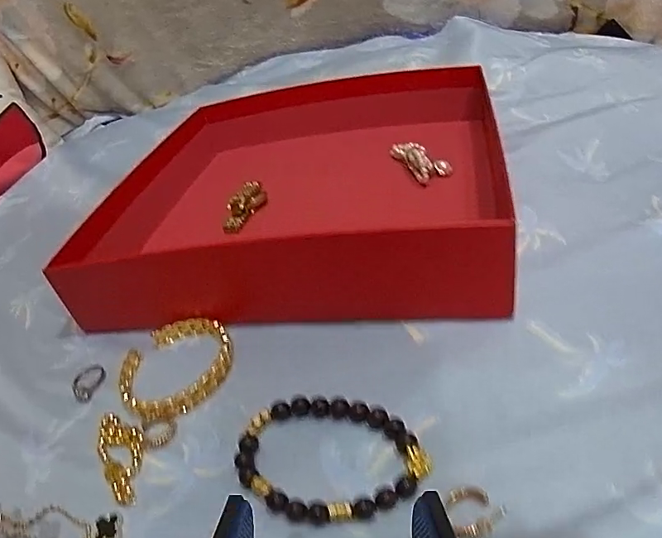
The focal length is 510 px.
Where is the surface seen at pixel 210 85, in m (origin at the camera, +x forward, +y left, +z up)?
(0.609, 0.148, 0.237)

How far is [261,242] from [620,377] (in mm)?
157

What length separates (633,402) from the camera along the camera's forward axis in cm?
16.6

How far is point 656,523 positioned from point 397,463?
94 millimetres

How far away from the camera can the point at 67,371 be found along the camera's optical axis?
255mm

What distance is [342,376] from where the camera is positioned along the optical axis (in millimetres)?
209

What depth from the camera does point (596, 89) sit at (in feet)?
1.274

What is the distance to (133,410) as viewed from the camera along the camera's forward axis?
0.217 meters

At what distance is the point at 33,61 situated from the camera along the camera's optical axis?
24.43 inches

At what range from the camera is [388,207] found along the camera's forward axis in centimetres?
31.0

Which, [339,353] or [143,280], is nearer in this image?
[339,353]

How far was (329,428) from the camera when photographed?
0.189m

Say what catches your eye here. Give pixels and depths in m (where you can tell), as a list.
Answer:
- gold ear cuff (467,511): 0.147 m
- bead bracelet (329,459)

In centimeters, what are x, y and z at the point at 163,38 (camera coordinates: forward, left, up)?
(59.0, 20.8, 30.6)

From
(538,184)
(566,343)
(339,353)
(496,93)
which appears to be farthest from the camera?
(496,93)

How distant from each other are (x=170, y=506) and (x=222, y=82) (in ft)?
1.885

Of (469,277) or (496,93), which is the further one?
(496,93)
